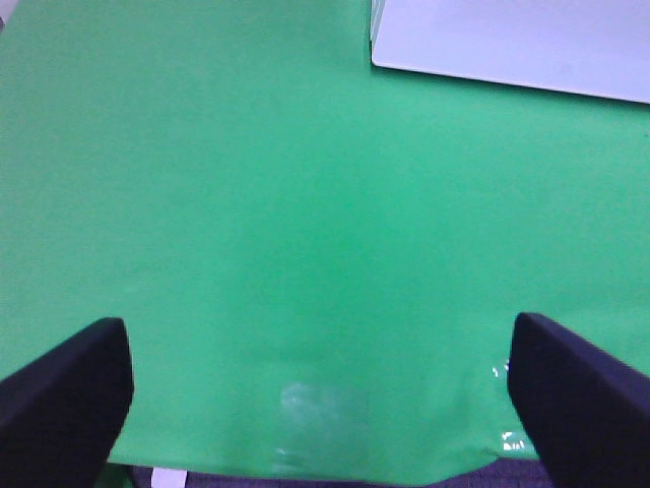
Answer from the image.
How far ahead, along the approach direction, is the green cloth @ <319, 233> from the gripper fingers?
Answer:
Around 26.5 centimeters.
